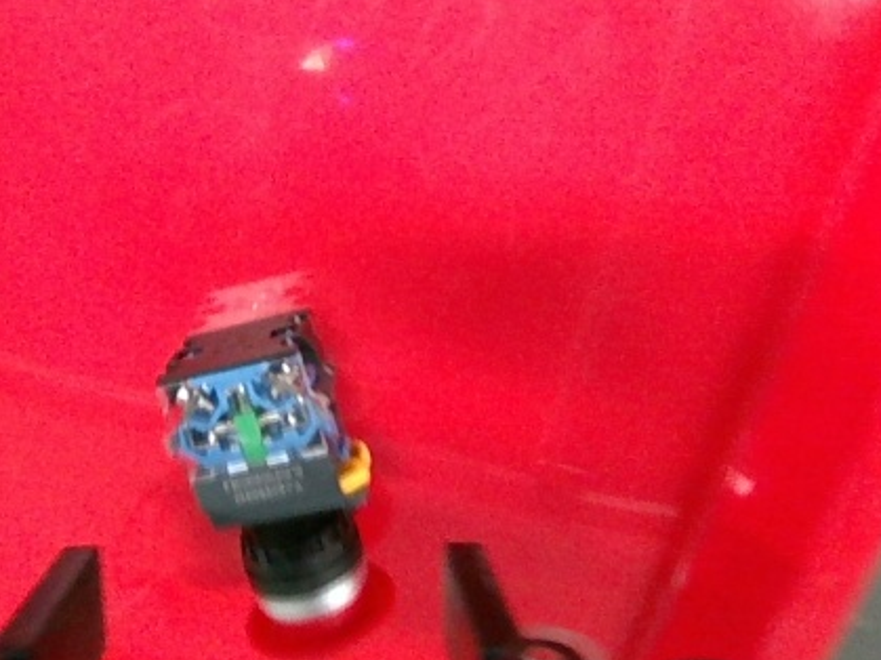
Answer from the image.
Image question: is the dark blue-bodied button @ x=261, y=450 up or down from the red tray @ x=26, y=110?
Down.
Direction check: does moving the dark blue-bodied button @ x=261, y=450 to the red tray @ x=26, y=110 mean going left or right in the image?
Left.
